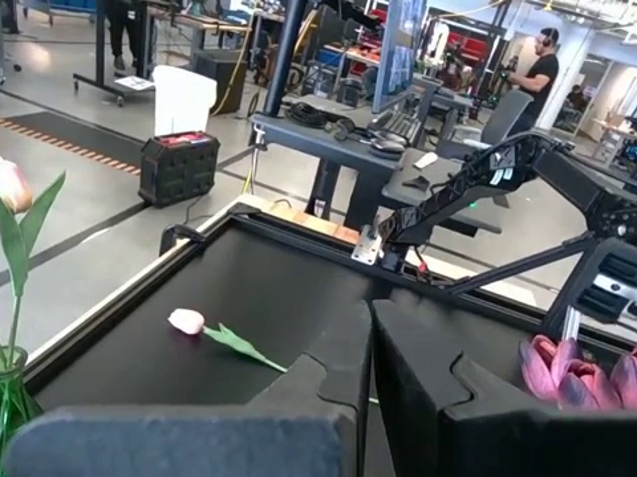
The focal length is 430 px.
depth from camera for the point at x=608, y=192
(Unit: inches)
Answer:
16.6 in
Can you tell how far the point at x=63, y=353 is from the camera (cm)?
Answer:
55.0 cm
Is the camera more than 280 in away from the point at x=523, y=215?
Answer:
nope
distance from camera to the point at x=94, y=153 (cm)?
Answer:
321.7 cm
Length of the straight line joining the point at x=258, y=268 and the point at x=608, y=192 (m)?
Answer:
0.595 m
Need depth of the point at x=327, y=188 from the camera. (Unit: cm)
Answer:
254.7 cm
